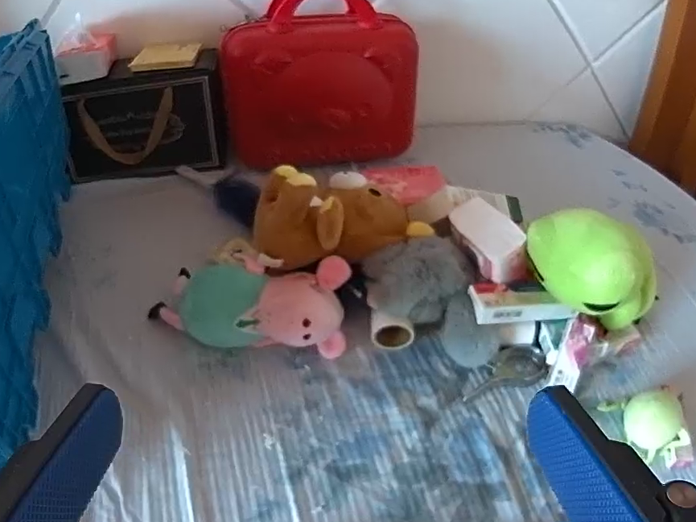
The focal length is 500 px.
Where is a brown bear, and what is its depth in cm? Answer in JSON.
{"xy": [329, 217], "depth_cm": 48.6}
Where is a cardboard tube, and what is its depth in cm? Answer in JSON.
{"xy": [393, 333], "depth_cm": 54.3}
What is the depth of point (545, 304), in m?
0.495
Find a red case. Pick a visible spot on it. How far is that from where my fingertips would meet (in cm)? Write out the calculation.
Where the fingertips would meet: pixel (324, 372), depth ~ 13.1 cm
Red case: pixel (319, 97), depth ~ 69.9 cm
Ahead = object depth - fingertip depth = 69.9 - 13.1 = 56.8 cm
Right of the fingertips ~ -0.8 cm
Down from the fingertips ~ -24.7 cm
Total distance = sqrt(ahead**2 + right**2 + down**2) = sqrt(56.8**2 + (-0.8)**2 + (-24.7)**2) = 61.9 cm
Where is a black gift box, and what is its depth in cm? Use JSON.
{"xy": [146, 125], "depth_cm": 73.0}
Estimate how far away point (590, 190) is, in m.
0.783
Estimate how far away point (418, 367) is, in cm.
51.8
